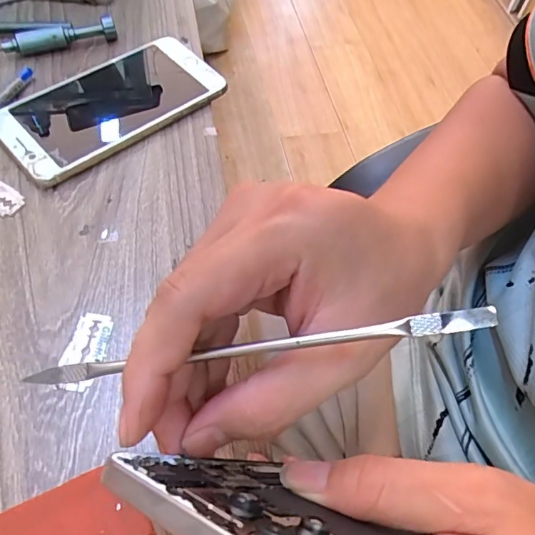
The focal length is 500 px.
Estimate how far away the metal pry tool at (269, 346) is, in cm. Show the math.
Edge pixels: (25, 378), (497, 314)
True span parallel to the image plane ≈ 16.6 cm
Apparent span = √((497 - 25)² + (378 - 314)²) = 476 px
Depth = focal length · true span / apparent span = 500 · 16.6 / 476 = 17.4 cm
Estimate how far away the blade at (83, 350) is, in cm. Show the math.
Edge pixels: (104, 314), (66, 390)
True span parallel to the image plane ≈ 4.4 cm
Apparent span = √((104 - 66)² + (390 - 314)²) = 85 px
Depth = focal length · true span / apparent span = 500 · 4.4 / 85 = 25.9 cm
